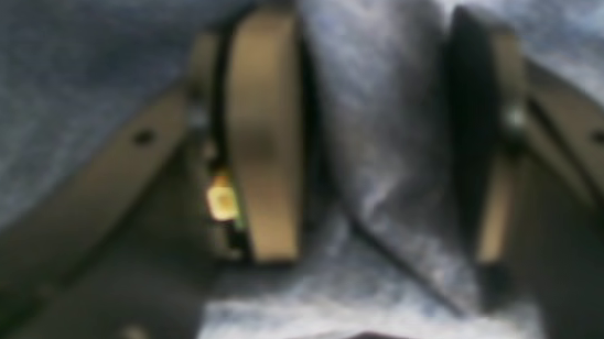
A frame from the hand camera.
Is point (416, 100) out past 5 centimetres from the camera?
Yep

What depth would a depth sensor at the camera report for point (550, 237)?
Close to 8 centimetres.

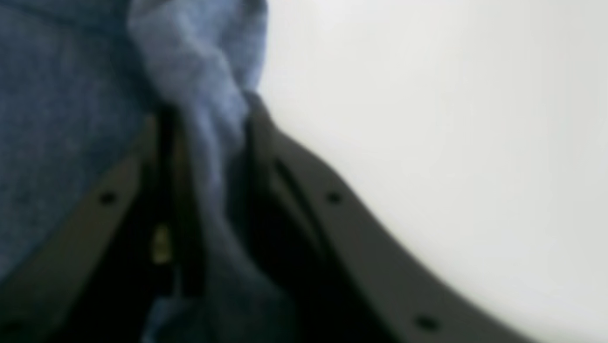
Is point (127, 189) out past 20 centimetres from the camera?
Nope

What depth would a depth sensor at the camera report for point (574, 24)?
Close to 16 centimetres.

